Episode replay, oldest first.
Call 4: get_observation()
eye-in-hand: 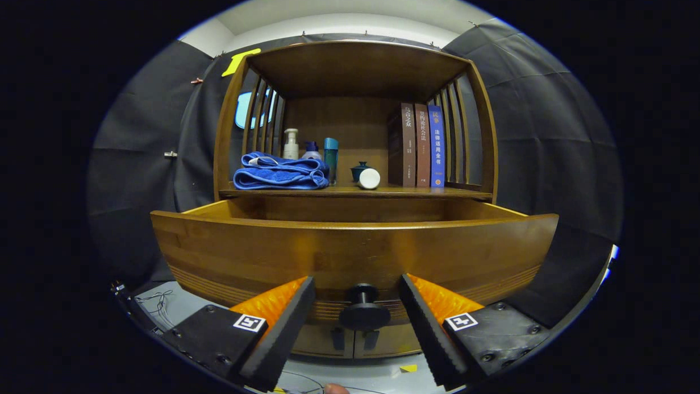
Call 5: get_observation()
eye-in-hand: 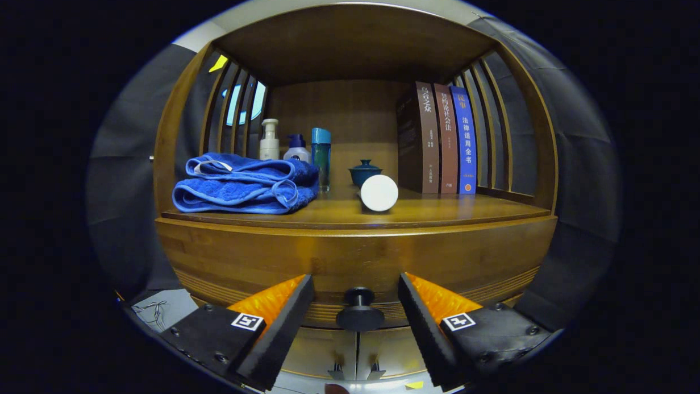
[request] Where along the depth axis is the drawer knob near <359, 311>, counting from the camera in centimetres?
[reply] Approximately 10.4cm.
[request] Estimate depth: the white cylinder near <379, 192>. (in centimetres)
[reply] Estimated at 18.5cm.
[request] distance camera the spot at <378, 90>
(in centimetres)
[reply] 44.8cm.
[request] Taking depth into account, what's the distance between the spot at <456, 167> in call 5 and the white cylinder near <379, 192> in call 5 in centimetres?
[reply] Estimated: 23.5cm.
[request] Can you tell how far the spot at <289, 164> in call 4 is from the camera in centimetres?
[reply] 35.0cm.
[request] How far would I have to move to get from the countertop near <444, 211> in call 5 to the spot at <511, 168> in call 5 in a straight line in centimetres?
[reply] About 20.1cm, straight-line.
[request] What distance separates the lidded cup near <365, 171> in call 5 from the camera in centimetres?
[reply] Depth: 37.0cm.
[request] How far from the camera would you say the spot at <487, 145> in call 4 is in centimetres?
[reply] The spot at <487, 145> in call 4 sits about 28.7cm away.
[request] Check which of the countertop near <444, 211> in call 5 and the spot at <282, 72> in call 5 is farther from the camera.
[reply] It would be the spot at <282, 72> in call 5.
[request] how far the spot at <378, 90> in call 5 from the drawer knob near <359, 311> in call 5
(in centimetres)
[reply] Roughly 56.4cm.
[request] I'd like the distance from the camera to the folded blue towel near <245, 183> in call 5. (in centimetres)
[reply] I'd say 18.1cm.
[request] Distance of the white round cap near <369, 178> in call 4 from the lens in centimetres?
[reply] Approximately 33.3cm.
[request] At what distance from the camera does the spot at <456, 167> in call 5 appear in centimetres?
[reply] It's about 32.2cm away.
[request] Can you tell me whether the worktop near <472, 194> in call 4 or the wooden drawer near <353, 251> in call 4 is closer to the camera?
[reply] The wooden drawer, it seems.
